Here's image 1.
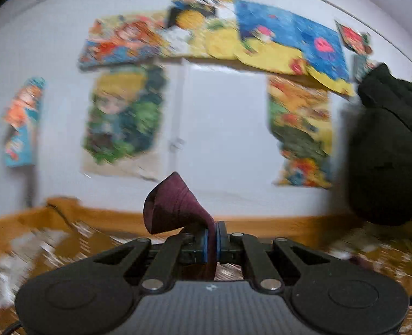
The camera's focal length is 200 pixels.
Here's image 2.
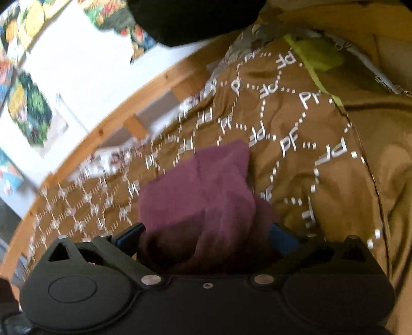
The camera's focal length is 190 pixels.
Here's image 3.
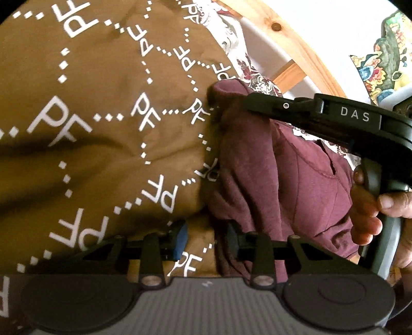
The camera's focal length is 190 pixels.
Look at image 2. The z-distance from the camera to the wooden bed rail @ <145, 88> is 497 millimeters.
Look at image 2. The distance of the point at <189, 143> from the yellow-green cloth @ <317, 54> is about 289 millimeters.
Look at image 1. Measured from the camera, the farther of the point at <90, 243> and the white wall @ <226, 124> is the white wall @ <226, 124>.
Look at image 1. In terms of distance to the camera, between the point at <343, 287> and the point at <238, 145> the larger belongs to the point at <238, 145>.
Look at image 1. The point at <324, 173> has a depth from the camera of 607 millimeters.
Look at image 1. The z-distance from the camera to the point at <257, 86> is 596 millimeters.
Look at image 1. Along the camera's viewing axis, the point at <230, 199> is 577 millimeters out.
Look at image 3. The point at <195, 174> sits 183 millimeters from the camera.
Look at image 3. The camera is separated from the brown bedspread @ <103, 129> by 106 millimeters.
